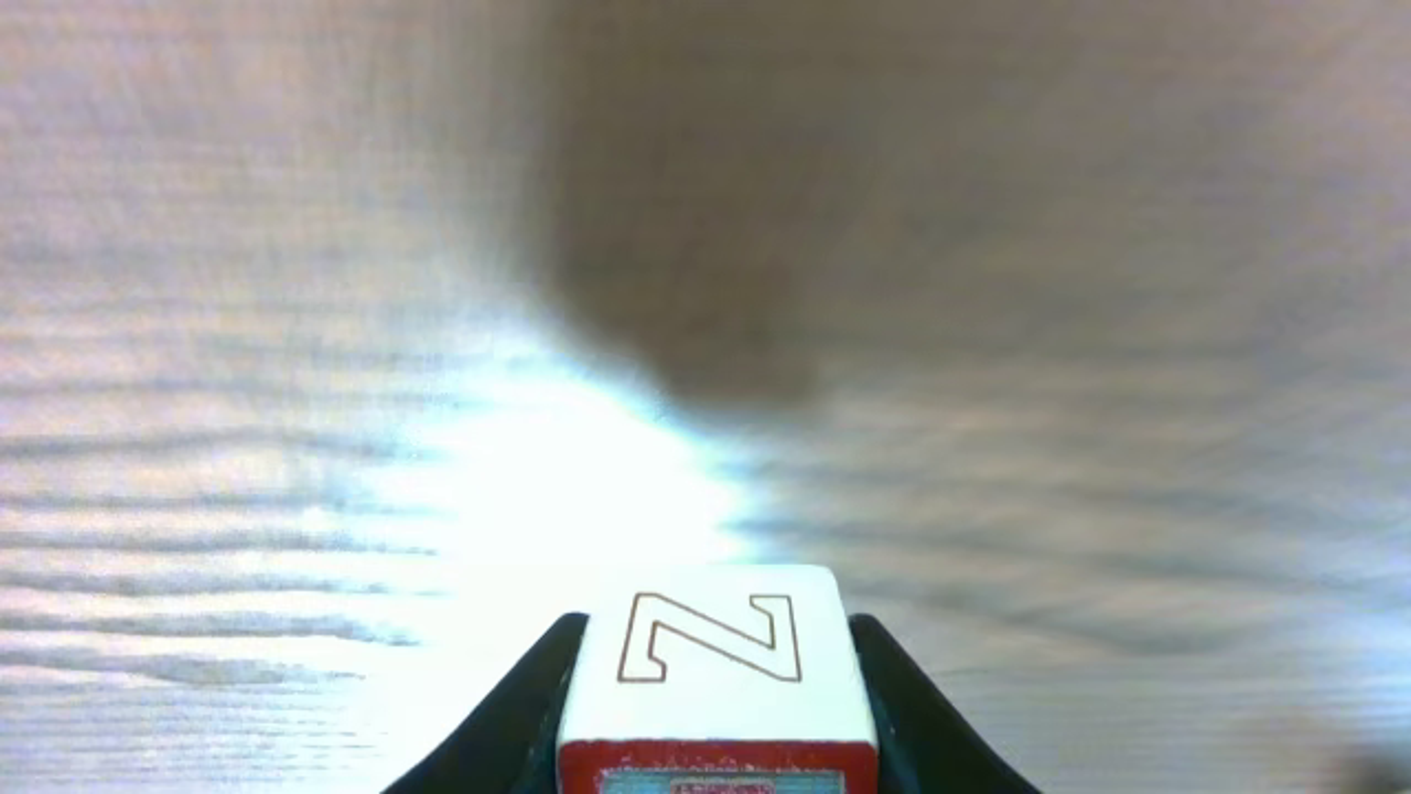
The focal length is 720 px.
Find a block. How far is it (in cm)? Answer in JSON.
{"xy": [717, 693], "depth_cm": 6.9}
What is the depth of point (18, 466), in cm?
14.0
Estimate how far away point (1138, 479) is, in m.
0.150
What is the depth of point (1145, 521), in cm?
15.3
